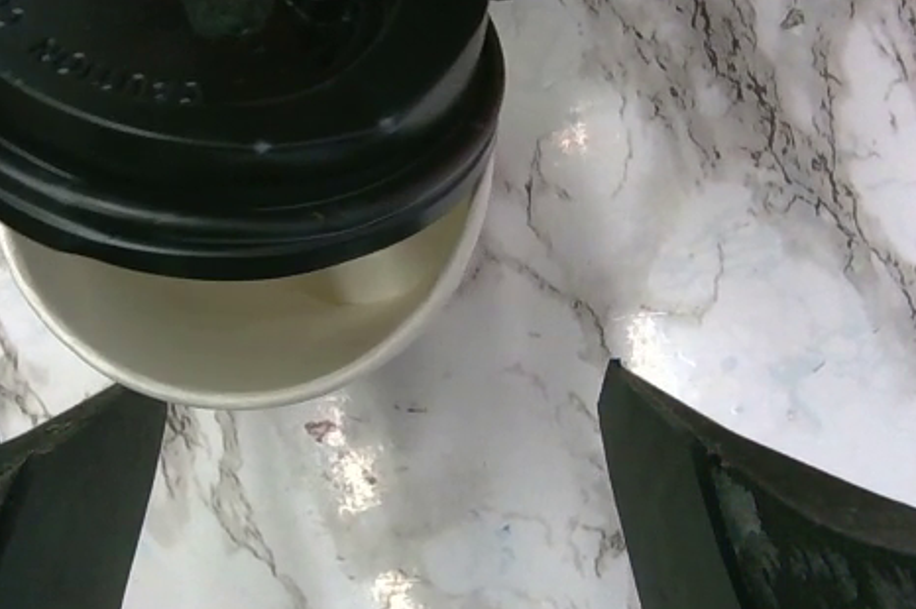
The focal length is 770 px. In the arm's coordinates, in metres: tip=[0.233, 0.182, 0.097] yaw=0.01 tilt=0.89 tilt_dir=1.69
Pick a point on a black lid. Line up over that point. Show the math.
Black lid: at (136, 142)
Where the gripper would land: (428, 359)
Offset right in the image ≈ -0.015 m
Offset up in the image ≈ 0.035 m
Image right, in the arm's axes = (cos(yaw), sin(yaw)) = (cos(0.01), sin(0.01)) = (1.000, 0.010)
Image up, in the arm's axes = (-sin(yaw), cos(yaw)) = (-0.010, 1.000)
Move = offset right × image right + offset up × image up = -0.015 × (1.000, 0.010) + 0.035 × (-0.010, 1.000) = (-0.015, 0.035) m
Target = tip + move = (0.233, 0.182) + (-0.015, 0.035) = (0.218, 0.217) m
Length of the move = √((-0.015)² + 0.035²) = 0.038 m
Lined up before the move (within 0.02 m)? 0.038 ≥ 0.02, so no
